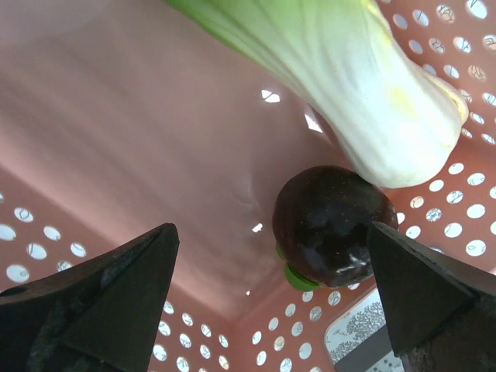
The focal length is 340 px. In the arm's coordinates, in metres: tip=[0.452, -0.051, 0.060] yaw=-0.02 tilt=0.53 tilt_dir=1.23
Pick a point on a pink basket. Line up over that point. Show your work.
Pink basket: pixel (98, 116)
Where the gripper would land: (256, 187)
Offset right in the picture ≈ -0.080 m
Offset up in the picture ≈ 0.045 m
Picture right, in the arm's axes = (cos(yaw), sin(yaw)) = (cos(-0.02), sin(-0.02)) = (1.000, -0.020)
Picture up, in the arm's axes = (-sin(yaw), cos(yaw)) = (0.020, 1.000)
Move = offset right × picture right + offset up × picture up = -0.080 × (1.000, -0.020) + 0.045 × (0.020, 1.000) = (-0.079, 0.047) m
Target = tip + move = (0.452, -0.051) + (-0.079, 0.047) = (0.373, -0.004) m
Distance to move = √((-0.079)² + 0.047²) = 0.092 m
Lined up already (within 0.02 m)? 0.092 ≥ 0.02, so no
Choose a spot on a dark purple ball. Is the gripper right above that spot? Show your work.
Dark purple ball: pixel (333, 225)
Where the gripper would land: (256, 187)
Offset right in the picture ≈ 0.029 m
Offset up in the picture ≈ -0.001 m
Picture right, in the arm's axes = (cos(yaw), sin(yaw)) = (cos(-0.02), sin(-0.02)) = (1.000, -0.020)
Picture up, in the arm's axes = (-sin(yaw), cos(yaw)) = (0.020, 1.000)
Move = offset right × picture right + offset up × picture up = 0.029 × (1.000, -0.020) + (-0.001) × (0.020, 1.000) = (0.029, -0.002) m
Target = tip + move = (0.452, -0.051) + (0.029, -0.002) = (0.481, -0.053) m
Distance to move = √(0.029² + (-0.002)²) = 0.029 m
Lined up (within 0.02 m)? 0.029 ≥ 0.02, so no
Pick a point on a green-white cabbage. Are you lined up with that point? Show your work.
Green-white cabbage: pixel (360, 86)
Where the gripper would land: (256, 187)
Offset right in the picture ≈ 0.035 m
Offset up in the picture ≈ 0.062 m
Picture right, in the arm's axes = (cos(yaw), sin(yaw)) = (cos(-0.02), sin(-0.02)) = (1.000, -0.020)
Picture up, in the arm's axes = (-sin(yaw), cos(yaw)) = (0.020, 1.000)
Move = offset right × picture right + offset up × picture up = 0.035 × (1.000, -0.020) + 0.062 × (0.020, 1.000) = (0.036, 0.061) m
Target = tip + move = (0.452, -0.051) + (0.036, 0.061) = (0.488, 0.010) m
Distance to move = √(0.036² + 0.061²) = 0.071 m
Lined up (within 0.02 m)? 0.071 ≥ 0.02, so no
